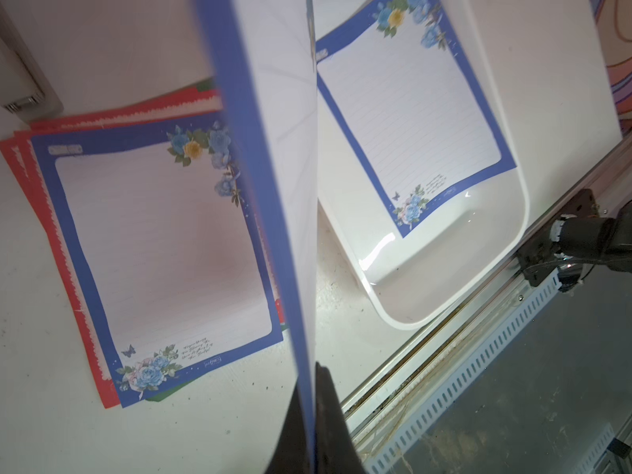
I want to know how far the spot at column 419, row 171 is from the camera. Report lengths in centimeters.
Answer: 36.3 centimeters
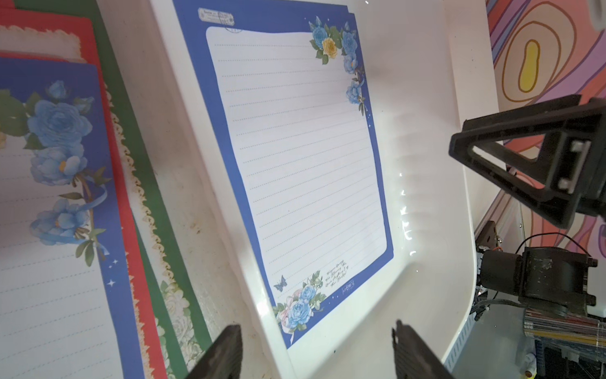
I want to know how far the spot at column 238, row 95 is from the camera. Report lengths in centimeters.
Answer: 19.5 centimeters
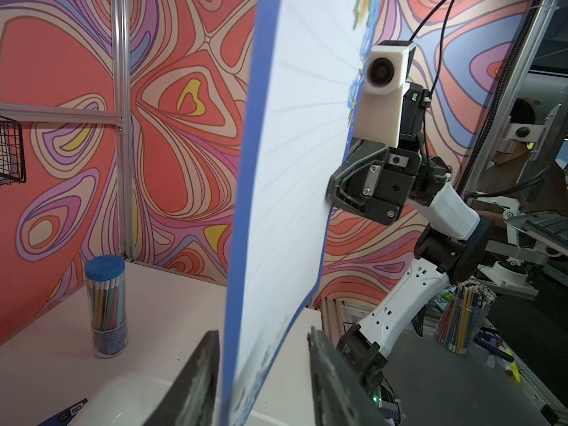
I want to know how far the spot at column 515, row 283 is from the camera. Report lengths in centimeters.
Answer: 112.2 centimeters
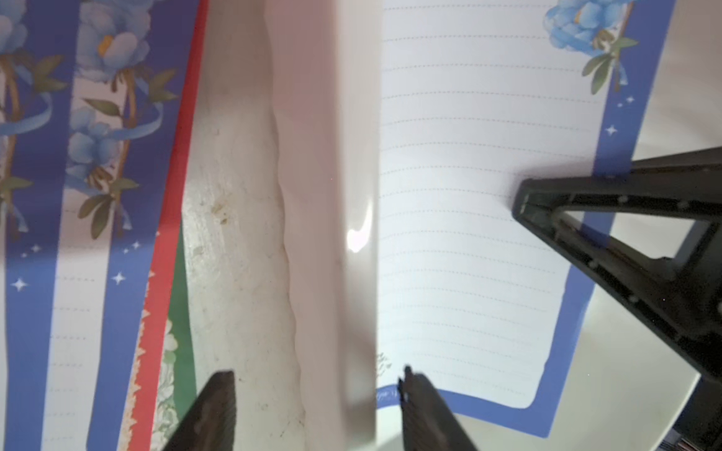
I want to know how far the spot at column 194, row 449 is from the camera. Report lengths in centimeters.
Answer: 7.3 centimeters
